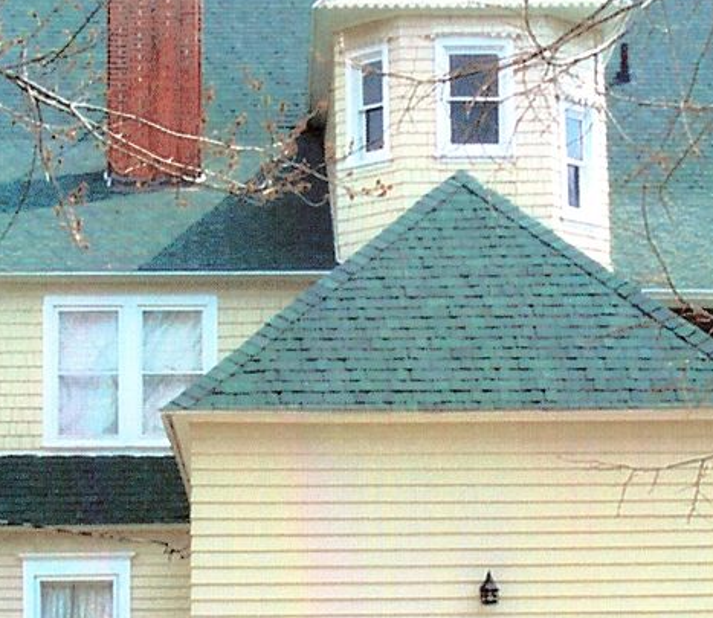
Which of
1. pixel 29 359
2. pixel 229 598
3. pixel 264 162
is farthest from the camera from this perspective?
pixel 29 359

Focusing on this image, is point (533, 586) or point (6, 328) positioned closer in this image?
point (533, 586)

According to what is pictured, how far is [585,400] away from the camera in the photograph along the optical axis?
53.3ft

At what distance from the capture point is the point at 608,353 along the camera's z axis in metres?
16.7

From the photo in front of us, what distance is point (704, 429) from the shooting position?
54.2 ft

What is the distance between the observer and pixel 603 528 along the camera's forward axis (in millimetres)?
16277

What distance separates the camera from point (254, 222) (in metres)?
24.7

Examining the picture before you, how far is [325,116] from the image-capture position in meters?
25.6

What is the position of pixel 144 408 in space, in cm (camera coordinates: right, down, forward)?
(-232, 109, 2367)

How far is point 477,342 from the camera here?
55.3ft

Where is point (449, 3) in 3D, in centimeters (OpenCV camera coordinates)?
(100, -327, 2334)

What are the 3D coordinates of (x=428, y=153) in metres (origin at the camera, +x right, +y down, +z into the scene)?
(0.78, -1.68, 23.45)

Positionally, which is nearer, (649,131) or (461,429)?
(461,429)

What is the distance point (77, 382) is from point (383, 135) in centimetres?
433

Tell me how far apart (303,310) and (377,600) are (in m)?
2.46

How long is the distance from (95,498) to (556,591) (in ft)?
26.6

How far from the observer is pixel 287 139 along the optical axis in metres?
14.2

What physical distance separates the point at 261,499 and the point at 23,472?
24.8 ft

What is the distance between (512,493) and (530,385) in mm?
835

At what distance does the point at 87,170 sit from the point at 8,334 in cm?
266

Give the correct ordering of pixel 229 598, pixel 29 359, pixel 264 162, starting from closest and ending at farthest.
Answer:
pixel 264 162
pixel 229 598
pixel 29 359

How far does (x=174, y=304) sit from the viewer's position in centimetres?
2393

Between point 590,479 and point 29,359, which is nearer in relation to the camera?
point 590,479
